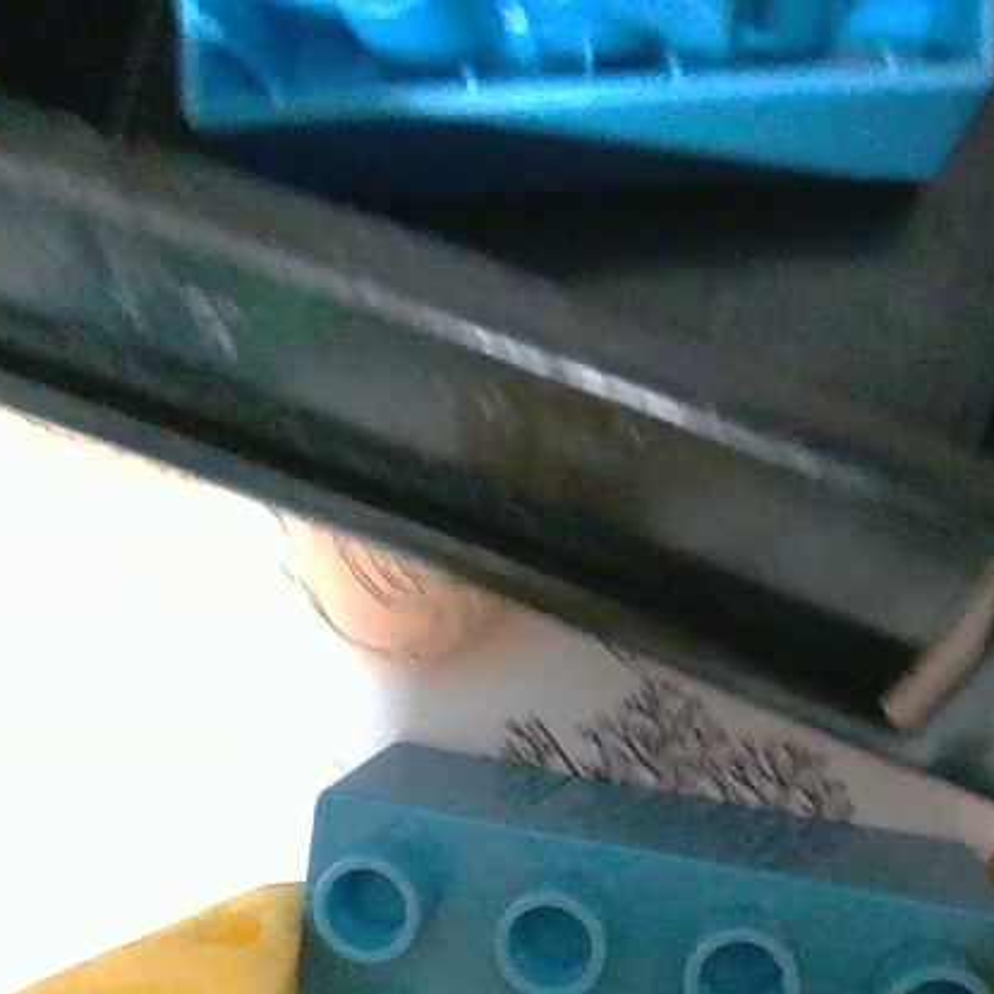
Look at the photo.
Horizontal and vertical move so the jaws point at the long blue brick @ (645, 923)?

0.0 centimetres to the right, then 1.2 centimetres up.

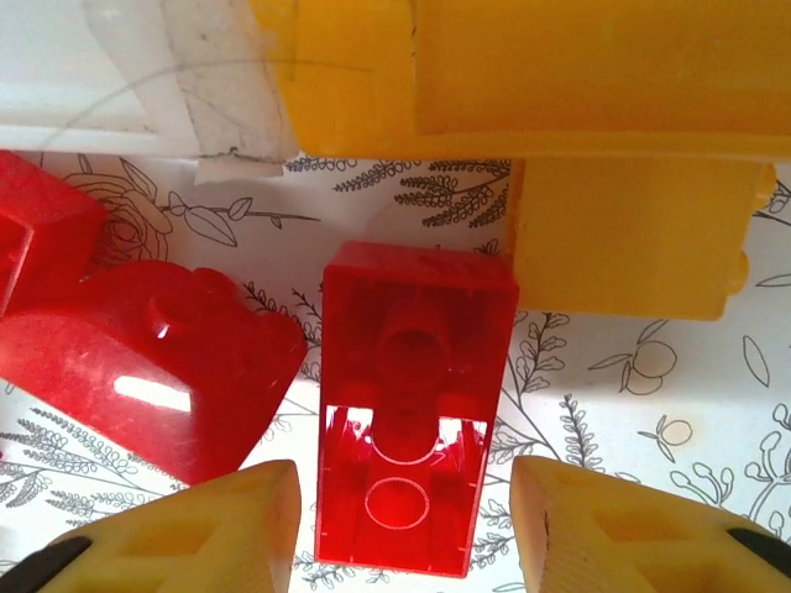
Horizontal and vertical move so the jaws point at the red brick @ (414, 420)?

0.2 centimetres to the right, then 1.4 centimetres up.

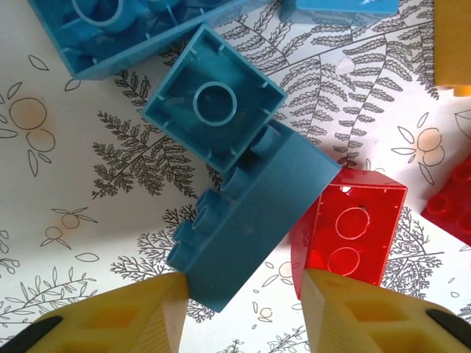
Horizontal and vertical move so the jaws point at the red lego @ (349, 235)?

3.9 centimetres to the right, then 0.7 centimetres up.

